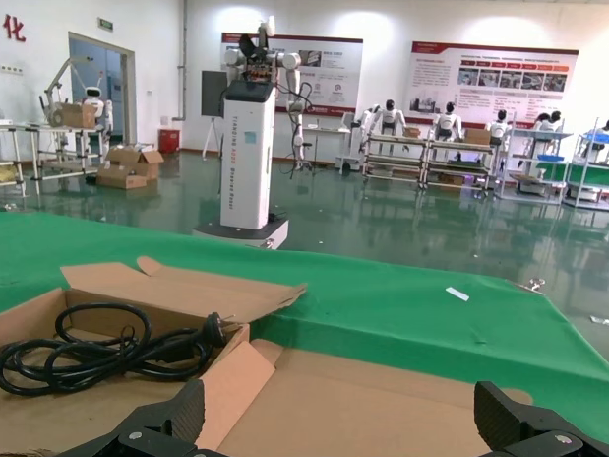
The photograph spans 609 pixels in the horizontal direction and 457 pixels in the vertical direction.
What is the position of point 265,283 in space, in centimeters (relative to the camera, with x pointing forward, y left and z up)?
(66.4, 6.7, -9.4)

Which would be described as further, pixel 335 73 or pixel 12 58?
pixel 335 73

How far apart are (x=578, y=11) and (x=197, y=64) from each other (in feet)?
19.604

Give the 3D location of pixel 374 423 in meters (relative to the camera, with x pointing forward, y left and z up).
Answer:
(0.356, -0.065, -0.182)

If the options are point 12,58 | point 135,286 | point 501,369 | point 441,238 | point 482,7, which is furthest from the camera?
point 482,7

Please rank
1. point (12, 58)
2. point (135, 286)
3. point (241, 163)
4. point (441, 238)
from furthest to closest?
point (12, 58), point (441, 238), point (241, 163), point (135, 286)

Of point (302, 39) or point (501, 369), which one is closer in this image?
point (501, 369)

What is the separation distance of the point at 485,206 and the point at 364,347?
505.2 centimetres

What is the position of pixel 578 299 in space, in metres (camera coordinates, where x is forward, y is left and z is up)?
(2.539, -1.841, -0.481)

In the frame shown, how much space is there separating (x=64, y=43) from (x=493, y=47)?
19.982 ft

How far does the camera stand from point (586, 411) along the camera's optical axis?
0.399 meters

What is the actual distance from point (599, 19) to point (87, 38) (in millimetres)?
7260

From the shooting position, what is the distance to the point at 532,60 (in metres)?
5.715

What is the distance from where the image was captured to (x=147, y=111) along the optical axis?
6440 mm

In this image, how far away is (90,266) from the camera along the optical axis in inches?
22.89

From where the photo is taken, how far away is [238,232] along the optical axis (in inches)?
102.95

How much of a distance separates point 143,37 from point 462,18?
497.1 cm

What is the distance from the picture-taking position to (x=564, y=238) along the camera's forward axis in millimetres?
3879

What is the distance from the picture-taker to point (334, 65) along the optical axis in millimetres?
6246

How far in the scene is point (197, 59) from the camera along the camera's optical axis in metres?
6.723

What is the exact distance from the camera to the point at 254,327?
1.635 ft

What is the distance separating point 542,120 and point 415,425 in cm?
659.7

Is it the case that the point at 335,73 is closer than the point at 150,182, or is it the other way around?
the point at 150,182
